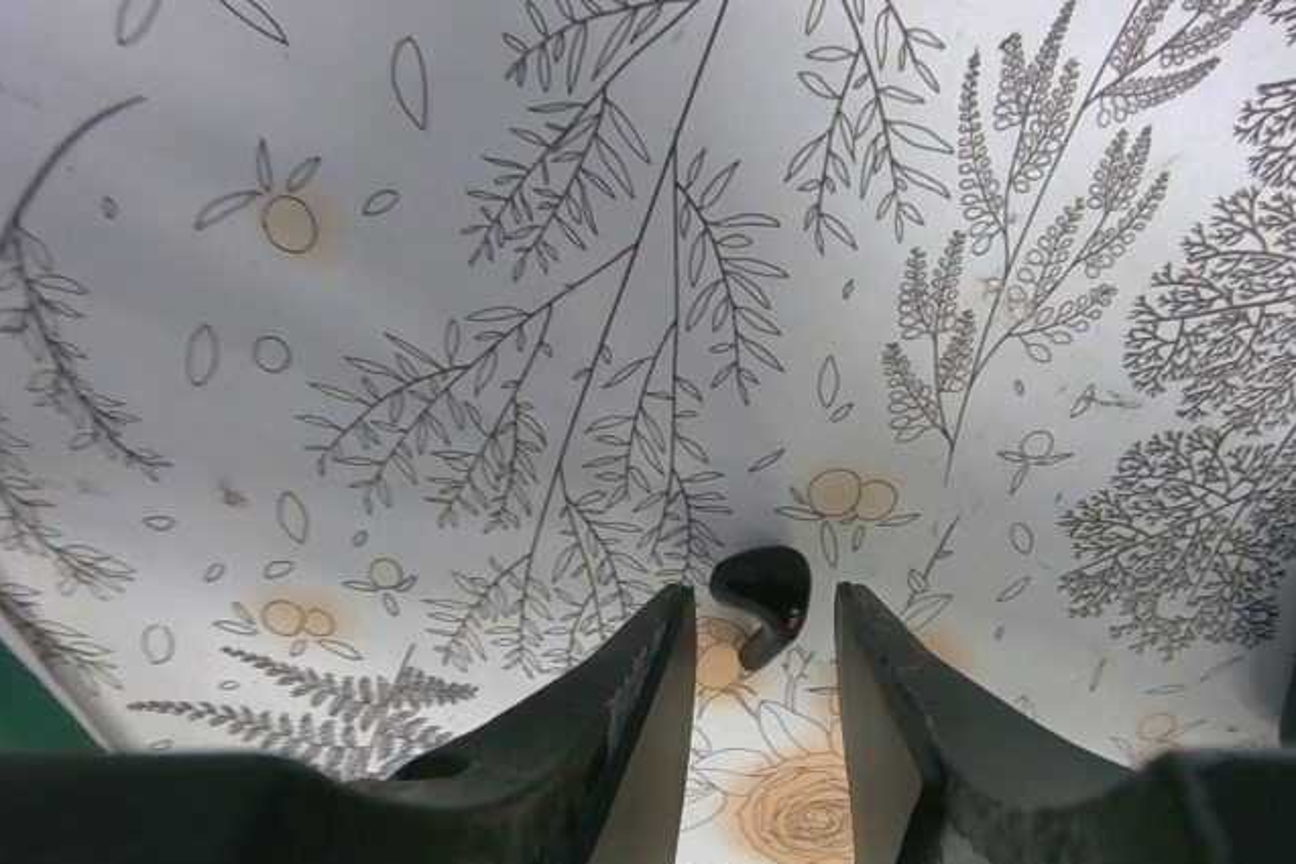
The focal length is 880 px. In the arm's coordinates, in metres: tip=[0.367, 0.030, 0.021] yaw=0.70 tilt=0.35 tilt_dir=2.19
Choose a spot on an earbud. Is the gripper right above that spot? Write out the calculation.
Earbud: pixel (763, 580)
Spot straight below the gripper: (763, 563)
Offset right in the image ≈ 0.000 m
Offset up in the image ≈ -0.003 m
Image right, in the arm's axes = (cos(yaw), sin(yaw)) = (cos(0.70), sin(0.70)) = (0.765, 0.644)
Image up, in the arm's axes = (-sin(yaw), cos(yaw)) = (-0.644, 0.765)
Move = offset right × image right + offset up × image up = 0.000 × (0.765, 0.644) + (-0.003) × (-0.644, 0.765) = (0.002, -0.002) m
Goal = tip + move = (0.367, 0.030) + (0.002, -0.002) = (0.369, 0.028) m
Length of the move = √(0.002² + (-0.002)²) = 0.003 m
Lined up (within 0.02 m)? 0.003 < 0.02, so yes
